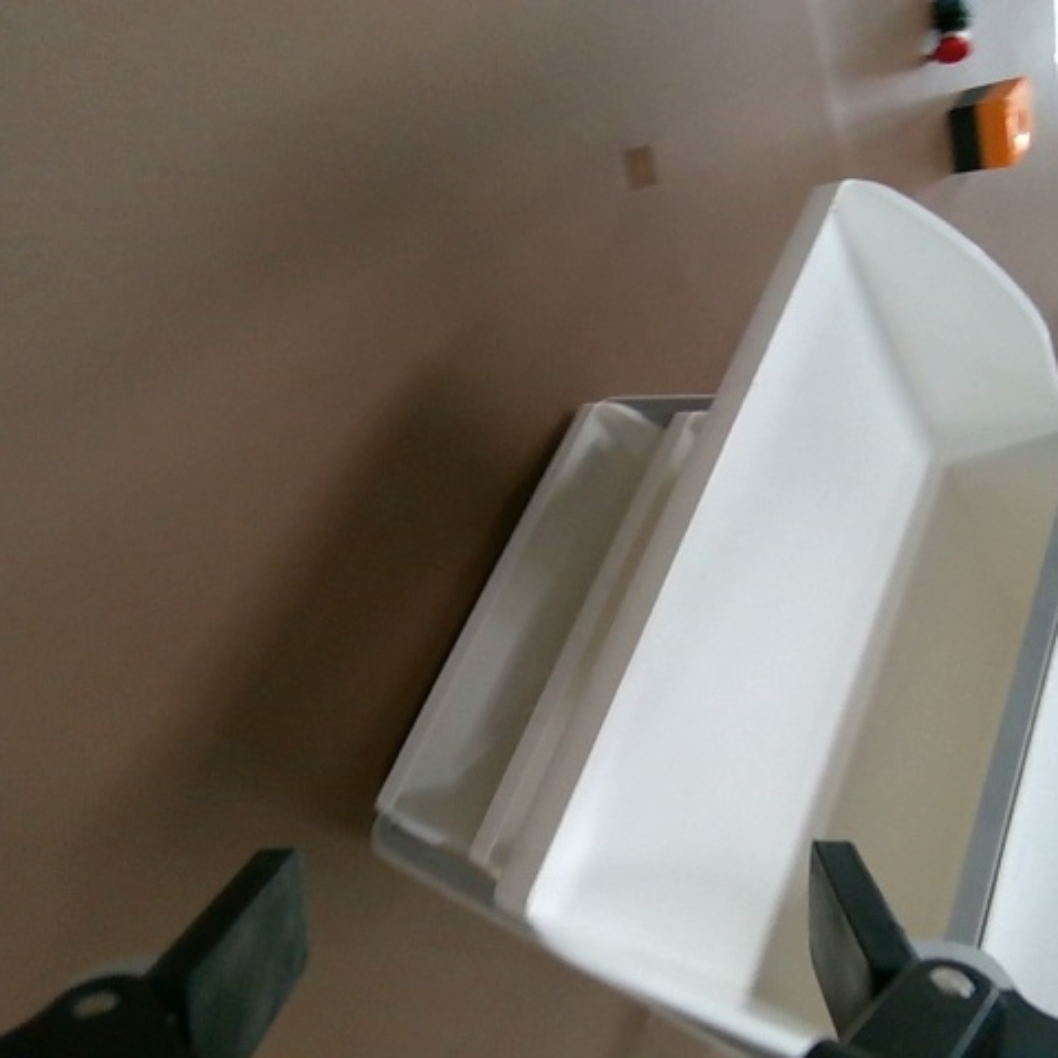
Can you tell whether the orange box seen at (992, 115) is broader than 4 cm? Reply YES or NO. YES
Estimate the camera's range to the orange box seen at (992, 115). 35.0 in
